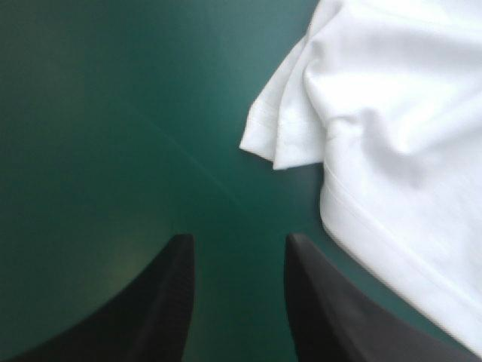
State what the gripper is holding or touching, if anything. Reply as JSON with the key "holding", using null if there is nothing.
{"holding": null}

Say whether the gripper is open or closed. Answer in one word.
Open

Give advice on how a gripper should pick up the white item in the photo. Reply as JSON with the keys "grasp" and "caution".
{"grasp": "pinch a raised fold or a loose edge between the fingers", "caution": "lift slowly so the fabric doesn't slip or bunch up"}

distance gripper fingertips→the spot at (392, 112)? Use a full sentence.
Measured from the fingertips, the spot at (392, 112) is 13 centimetres away.

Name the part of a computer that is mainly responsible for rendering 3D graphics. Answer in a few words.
The graphics card (GPU)

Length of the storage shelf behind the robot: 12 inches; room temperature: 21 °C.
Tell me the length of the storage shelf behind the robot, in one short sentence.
The storage shelf behind the robot is 12 inches long.

